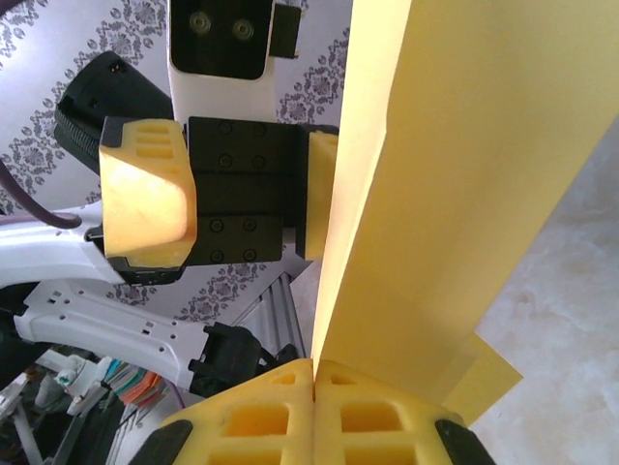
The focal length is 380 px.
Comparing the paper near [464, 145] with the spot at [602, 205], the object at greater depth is the spot at [602, 205].
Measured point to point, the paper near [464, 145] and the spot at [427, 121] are one centimetre apart.
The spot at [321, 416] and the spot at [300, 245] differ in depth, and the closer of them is the spot at [321, 416].
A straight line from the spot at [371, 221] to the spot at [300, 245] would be eleven centimetres long.
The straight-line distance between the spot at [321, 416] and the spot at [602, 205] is forty-one centimetres.
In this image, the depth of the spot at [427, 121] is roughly seven centimetres.
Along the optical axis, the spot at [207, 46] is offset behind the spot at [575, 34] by ten centimetres.
